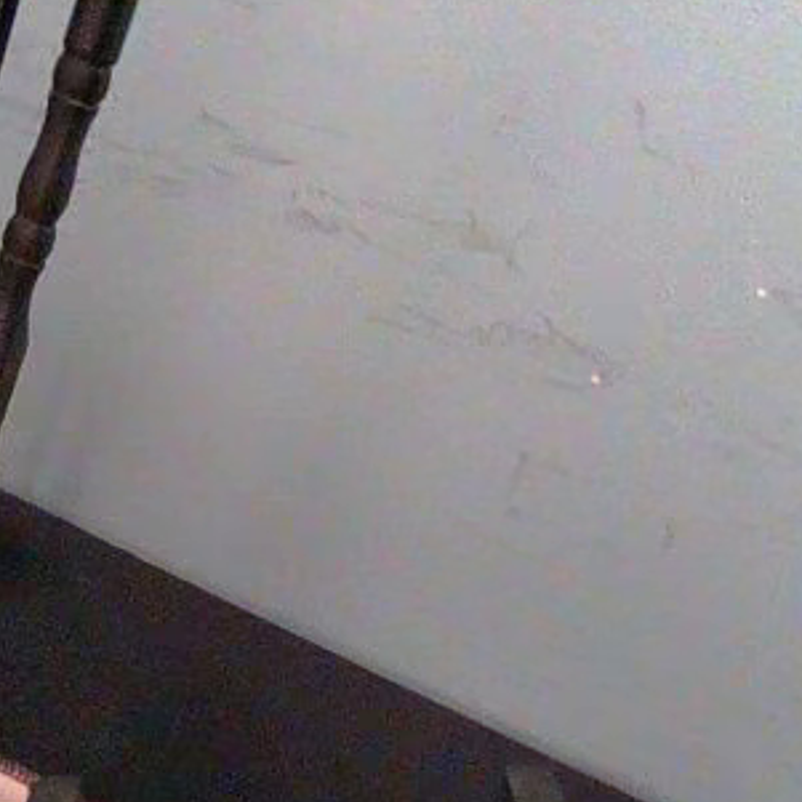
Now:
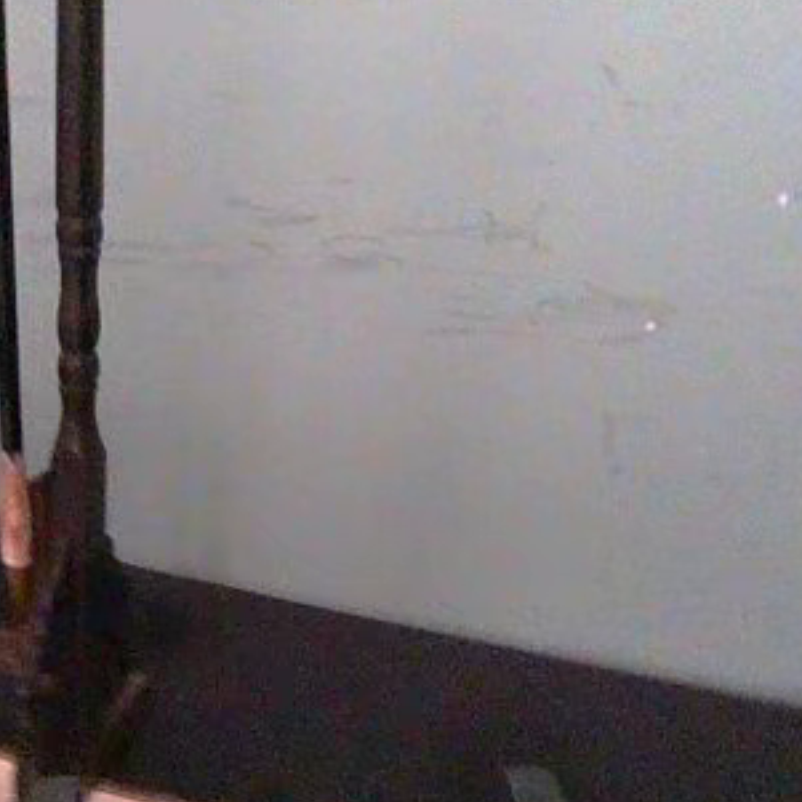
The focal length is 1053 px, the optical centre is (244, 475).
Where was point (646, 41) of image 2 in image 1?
[687, 91]
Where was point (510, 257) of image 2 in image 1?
[480, 268]
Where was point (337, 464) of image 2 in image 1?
[232, 430]
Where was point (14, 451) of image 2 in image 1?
out of view
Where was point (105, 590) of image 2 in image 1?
out of view
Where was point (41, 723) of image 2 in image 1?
out of view
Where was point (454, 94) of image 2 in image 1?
[479, 80]
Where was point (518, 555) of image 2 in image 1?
[390, 573]
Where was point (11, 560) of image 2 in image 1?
out of view
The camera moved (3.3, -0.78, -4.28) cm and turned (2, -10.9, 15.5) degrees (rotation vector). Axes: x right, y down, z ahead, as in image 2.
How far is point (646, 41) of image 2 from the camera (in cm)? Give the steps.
Match in image 1: (687, 91)
Lens distortion: small
With the camera's turn undone = (687, 91) rotated by (-2, 10.9, -15.5) degrees = (805, -43)
Disparity in x = 805 − 646 = 159 px
Pixels from centre = 805 − 244 = 561 px
Depth = (focal length × move right − pixels from centre × move ahead) / disparity = (1053 × 3.3 − 561 × (-4.28)) / 159 = (3474.9 − (-2401.08)) / 159 = 5875.98 / 159 = 37.0 cm
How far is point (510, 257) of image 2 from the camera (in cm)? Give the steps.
Match in image 1: (480, 268)
Lens distortion: small
With the camera's turn undone = (480, 268) rotated by (-2, 10.9, -15.5) degrees = (633, 209)
Disparity in x = 633 − 510 = 123 px
Pixels from centre = 633 − 244 = 389 px
Depth = (focal length × move right − pixels from centre × move ahead) / disparity = (1053 × 3.3 − 389 × (-4.28)) / 123 = (3474.9 − (-1664.92)) / 123 = 5139.82 / 123 = 41.8 cm
